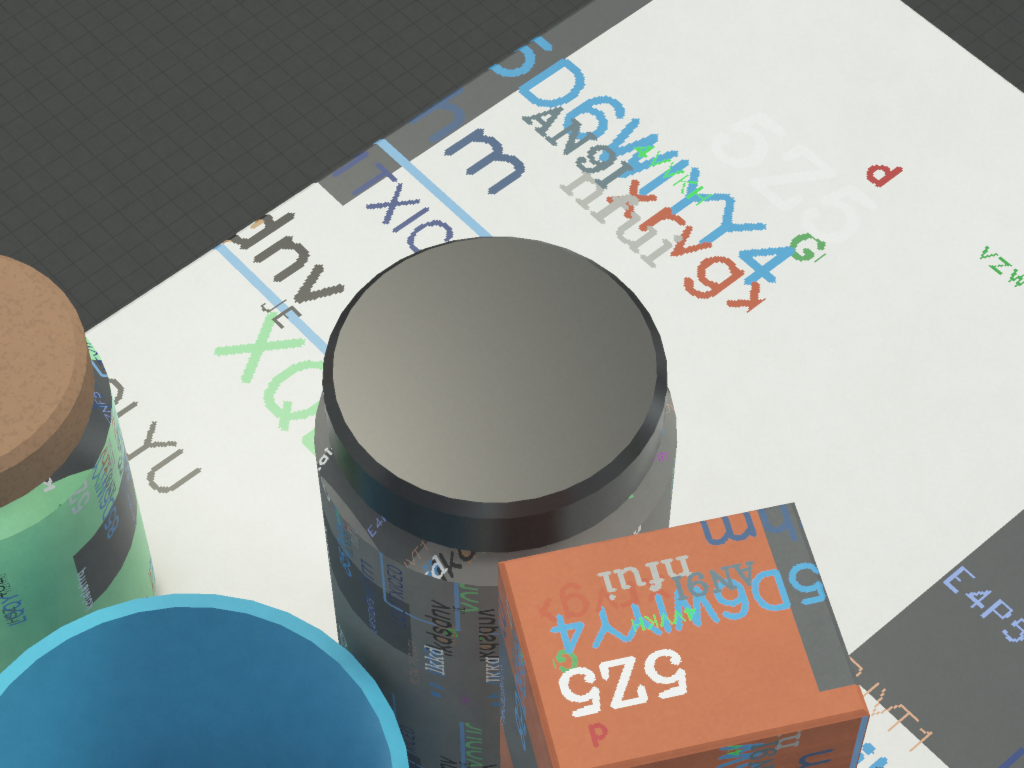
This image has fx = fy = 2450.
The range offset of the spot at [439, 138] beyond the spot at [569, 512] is twenty-three centimetres.
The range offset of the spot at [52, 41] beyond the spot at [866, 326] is eighty-nine centimetres.
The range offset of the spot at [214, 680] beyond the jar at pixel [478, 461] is eight centimetres.
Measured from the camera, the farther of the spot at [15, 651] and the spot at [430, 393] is the spot at [15, 651].
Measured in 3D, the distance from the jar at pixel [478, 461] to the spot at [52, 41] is one hundred fifteen centimetres.
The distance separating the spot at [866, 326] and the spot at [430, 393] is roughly twenty-two centimetres.
